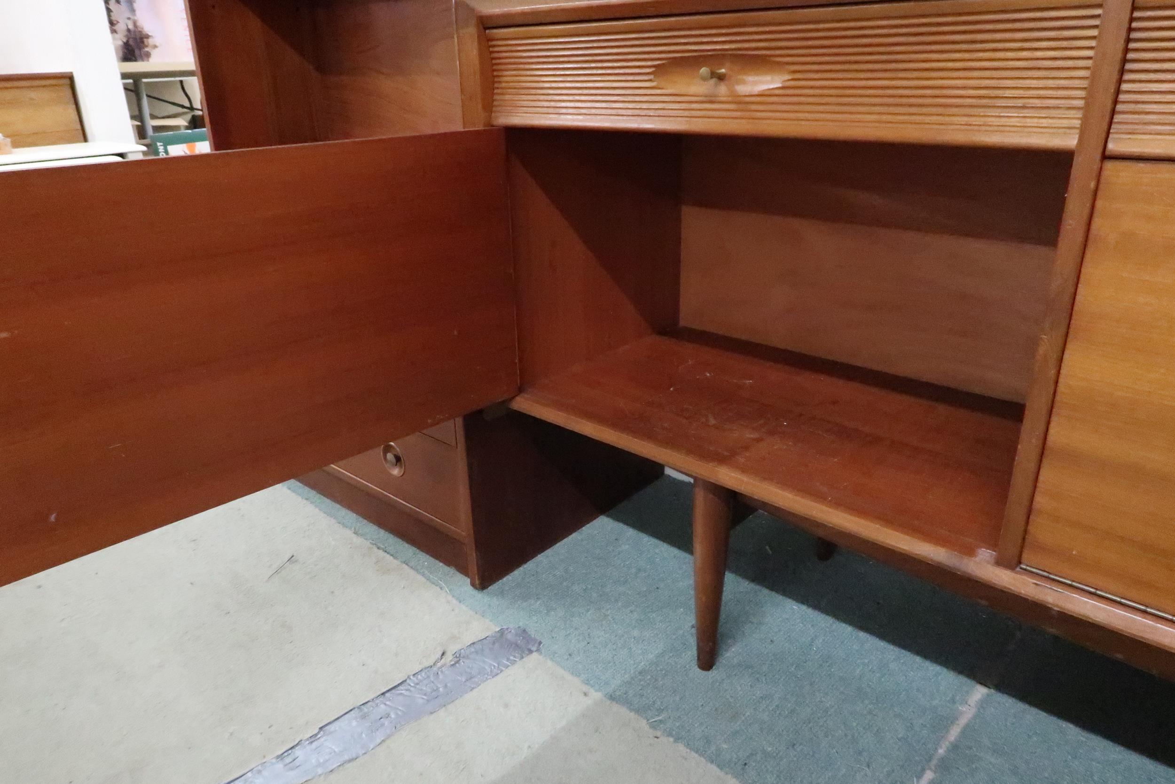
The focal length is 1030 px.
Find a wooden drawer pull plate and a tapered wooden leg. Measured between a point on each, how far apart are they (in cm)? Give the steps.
Wooden drawer pull plate: at (720, 74), depth: about 80.7 cm
Tapered wooden leg: at (710, 562), depth: about 97.8 cm
Difference across the image: about 40.9 cm
Depth difference = 97.8 - 80.7 = 17.1 cm
Total distance = sqrt(difference across the image^2 + depth difference^2) = sqrt(40.9^2 + 17.1^2) = 44.3 cm
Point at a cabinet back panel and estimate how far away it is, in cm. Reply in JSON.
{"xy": [874, 254], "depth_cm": 107.4}
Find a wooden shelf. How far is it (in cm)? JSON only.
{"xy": [800, 432], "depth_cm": 96.2}
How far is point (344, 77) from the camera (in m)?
1.175
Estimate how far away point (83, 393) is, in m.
0.713
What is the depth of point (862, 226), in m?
1.077
